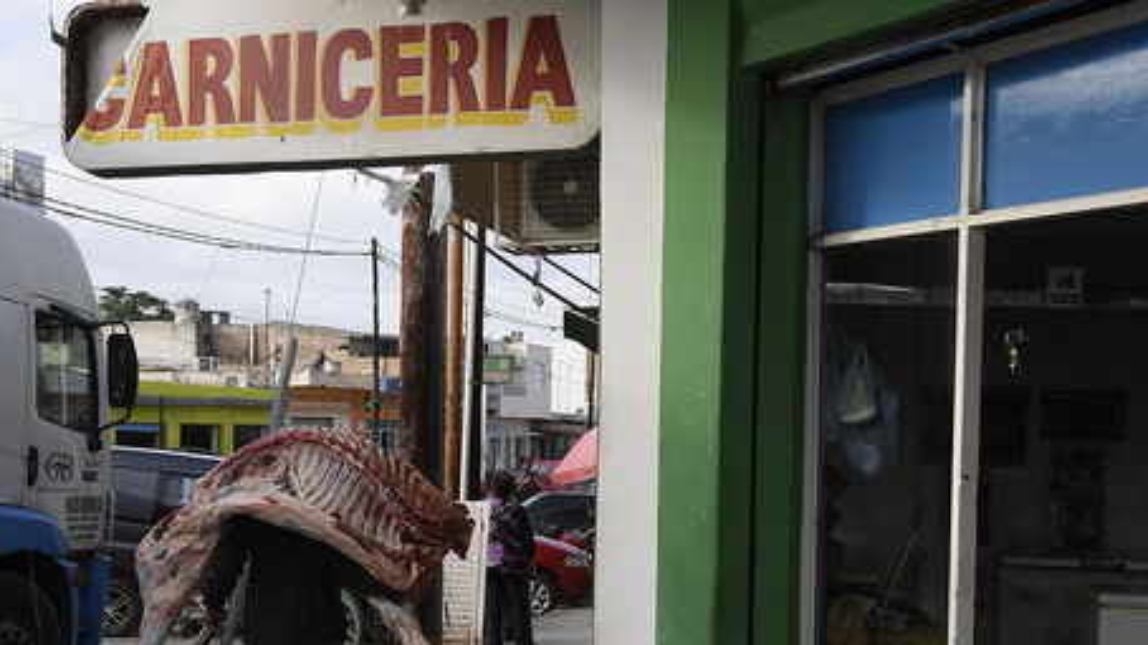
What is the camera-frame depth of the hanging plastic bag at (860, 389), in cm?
581.6
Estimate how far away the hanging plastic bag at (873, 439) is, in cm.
577.7
